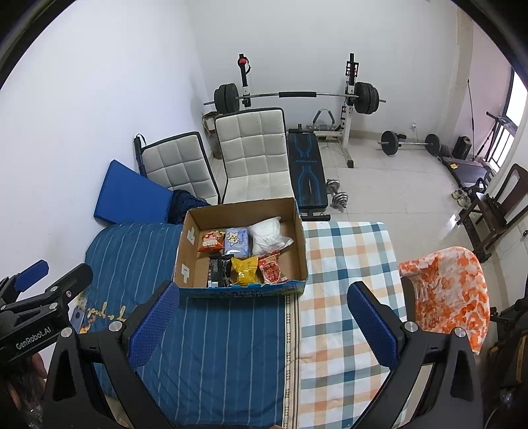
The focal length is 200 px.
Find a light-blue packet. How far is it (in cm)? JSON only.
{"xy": [236, 242], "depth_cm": 60.5}
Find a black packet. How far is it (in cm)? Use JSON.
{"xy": [218, 268], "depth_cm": 57.0}
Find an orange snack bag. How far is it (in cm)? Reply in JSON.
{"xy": [211, 242], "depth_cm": 59.8}
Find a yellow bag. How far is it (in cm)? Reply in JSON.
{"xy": [244, 271], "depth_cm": 53.0}
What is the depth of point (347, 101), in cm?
155.4
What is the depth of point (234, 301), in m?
0.537
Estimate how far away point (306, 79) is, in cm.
162.5
